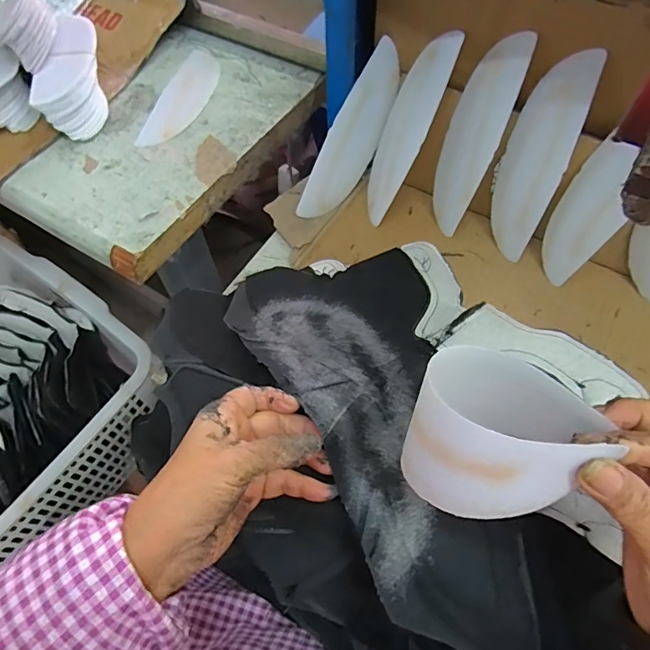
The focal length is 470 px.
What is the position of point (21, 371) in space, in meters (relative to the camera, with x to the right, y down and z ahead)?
(-0.455, 0.069, 0.702)

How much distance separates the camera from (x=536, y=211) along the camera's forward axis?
53.4cm

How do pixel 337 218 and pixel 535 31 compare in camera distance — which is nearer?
pixel 535 31

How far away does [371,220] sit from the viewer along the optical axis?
609 millimetres

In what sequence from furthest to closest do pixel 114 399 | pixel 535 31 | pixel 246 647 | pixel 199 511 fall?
pixel 114 399 > pixel 535 31 > pixel 246 647 > pixel 199 511

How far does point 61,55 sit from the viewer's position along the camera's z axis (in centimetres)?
62.5

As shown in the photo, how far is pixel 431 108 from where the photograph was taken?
1.715 ft

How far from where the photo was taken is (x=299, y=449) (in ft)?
0.944

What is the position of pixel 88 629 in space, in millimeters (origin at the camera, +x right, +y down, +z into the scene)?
(-118, 152, 234)

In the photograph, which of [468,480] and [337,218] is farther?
[337,218]

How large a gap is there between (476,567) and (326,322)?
205 millimetres

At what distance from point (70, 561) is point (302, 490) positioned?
0.460 ft

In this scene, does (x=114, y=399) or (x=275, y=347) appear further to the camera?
(x=114, y=399)

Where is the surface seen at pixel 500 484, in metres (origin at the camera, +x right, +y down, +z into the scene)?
(0.082, 0.074, 0.219)

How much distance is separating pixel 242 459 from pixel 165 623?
92 mm

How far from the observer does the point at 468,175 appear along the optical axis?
0.552m

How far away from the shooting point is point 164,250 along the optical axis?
555mm

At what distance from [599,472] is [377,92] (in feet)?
1.631

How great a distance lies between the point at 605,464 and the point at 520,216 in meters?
0.405

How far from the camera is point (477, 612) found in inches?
10.95

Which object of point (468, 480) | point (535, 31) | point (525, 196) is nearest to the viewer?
point (468, 480)

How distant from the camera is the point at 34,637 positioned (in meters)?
0.230

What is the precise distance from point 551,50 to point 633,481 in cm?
43.8
